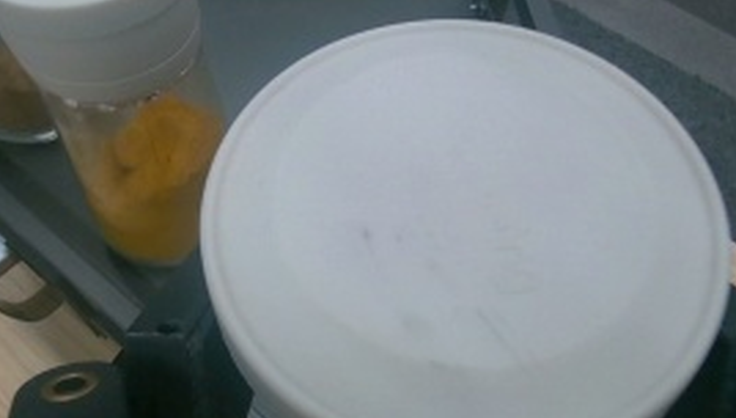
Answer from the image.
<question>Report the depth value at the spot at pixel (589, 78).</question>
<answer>7.9 centimetres</answer>
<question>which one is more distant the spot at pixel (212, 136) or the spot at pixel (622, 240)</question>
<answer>The spot at pixel (212, 136)</answer>
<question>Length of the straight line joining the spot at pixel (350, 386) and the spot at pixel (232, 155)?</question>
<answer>3.2 centimetres</answer>
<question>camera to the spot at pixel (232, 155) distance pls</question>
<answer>7.3 centimetres</answer>
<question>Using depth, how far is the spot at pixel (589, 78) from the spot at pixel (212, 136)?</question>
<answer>14.9 centimetres</answer>
